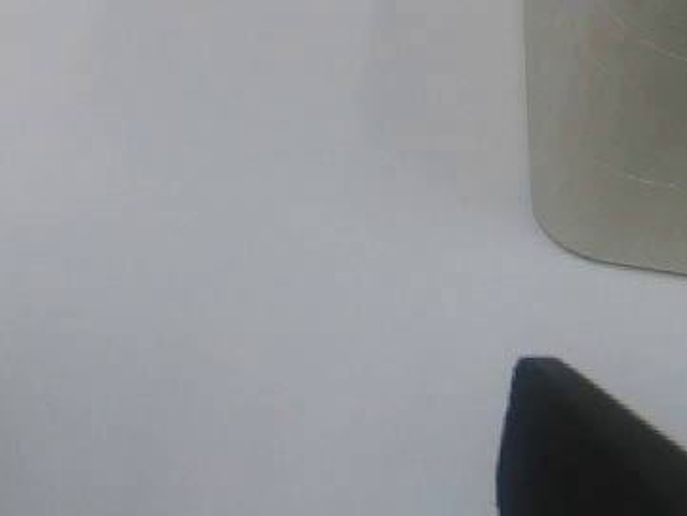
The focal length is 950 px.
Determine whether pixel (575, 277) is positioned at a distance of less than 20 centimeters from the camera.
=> no
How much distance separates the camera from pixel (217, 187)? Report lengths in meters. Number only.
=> 0.456
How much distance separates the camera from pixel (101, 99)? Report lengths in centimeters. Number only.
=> 48.2
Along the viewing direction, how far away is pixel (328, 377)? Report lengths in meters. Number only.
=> 0.402
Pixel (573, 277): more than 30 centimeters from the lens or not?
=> yes
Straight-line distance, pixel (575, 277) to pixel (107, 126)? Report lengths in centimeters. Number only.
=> 23.7
